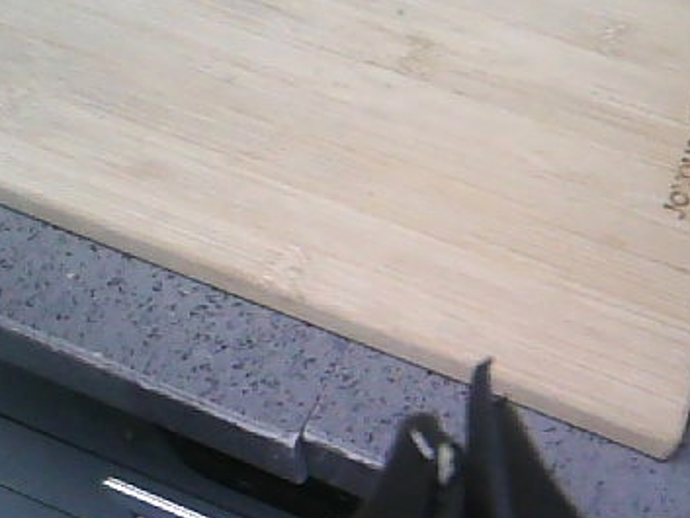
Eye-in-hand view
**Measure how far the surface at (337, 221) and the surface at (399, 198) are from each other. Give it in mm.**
about 25 millimetres

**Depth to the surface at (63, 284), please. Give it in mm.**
about 357 millimetres

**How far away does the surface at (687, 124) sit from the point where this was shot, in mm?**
about 364 millimetres

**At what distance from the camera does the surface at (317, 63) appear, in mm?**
about 387 millimetres

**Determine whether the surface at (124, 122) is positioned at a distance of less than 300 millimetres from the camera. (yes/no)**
no

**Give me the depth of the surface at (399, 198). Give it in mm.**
about 351 millimetres

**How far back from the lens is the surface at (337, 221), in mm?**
about 347 millimetres

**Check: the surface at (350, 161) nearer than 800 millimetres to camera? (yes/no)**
yes

